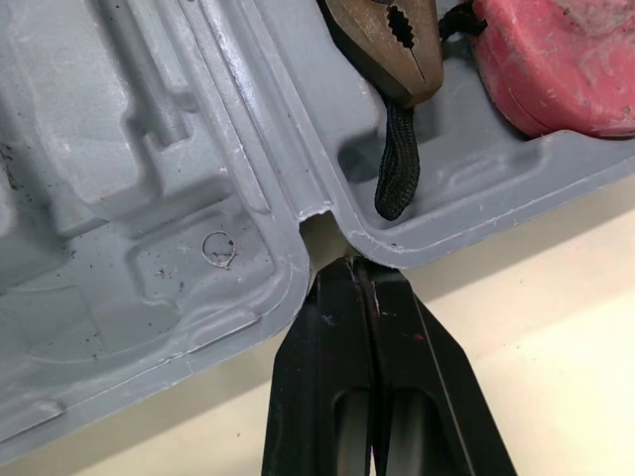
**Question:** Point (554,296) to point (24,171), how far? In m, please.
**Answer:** 0.149 m

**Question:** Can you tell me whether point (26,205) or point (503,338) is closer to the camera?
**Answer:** point (26,205)

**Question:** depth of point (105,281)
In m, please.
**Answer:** 0.105 m

